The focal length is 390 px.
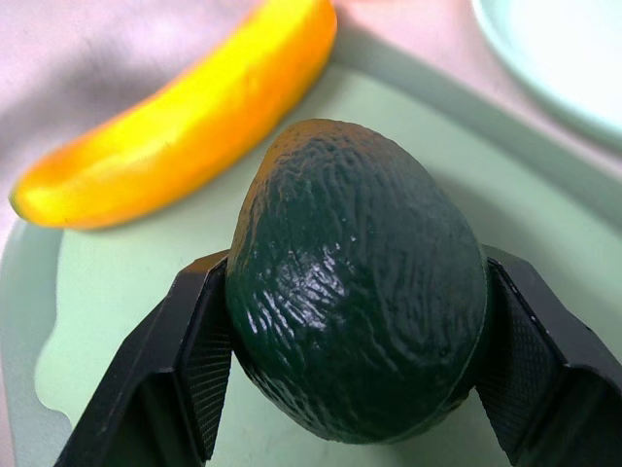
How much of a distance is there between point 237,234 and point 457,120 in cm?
9.5

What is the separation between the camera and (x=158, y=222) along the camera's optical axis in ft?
0.487

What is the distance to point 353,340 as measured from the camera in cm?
5.9

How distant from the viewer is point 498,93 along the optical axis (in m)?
0.131

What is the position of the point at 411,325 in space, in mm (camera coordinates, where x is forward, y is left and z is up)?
(60, -17, -14)

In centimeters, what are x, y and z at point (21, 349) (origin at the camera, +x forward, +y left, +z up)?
(14.3, 10.8, -4.4)

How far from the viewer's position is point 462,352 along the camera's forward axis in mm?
63

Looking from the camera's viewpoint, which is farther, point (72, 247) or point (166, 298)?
point (72, 247)

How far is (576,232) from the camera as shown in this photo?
4.14 inches

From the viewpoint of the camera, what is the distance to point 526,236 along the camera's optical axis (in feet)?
0.358

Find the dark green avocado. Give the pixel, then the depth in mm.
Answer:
(355,292), 60 mm

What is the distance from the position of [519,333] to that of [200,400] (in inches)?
2.20

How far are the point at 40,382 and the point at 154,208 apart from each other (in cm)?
7.3

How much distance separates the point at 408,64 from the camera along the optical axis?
14.9 cm

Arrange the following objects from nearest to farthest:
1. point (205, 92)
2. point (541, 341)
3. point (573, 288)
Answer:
point (541, 341), point (573, 288), point (205, 92)

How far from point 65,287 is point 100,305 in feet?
0.072

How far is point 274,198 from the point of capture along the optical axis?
2.84 inches

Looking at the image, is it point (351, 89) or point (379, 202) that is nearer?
point (379, 202)
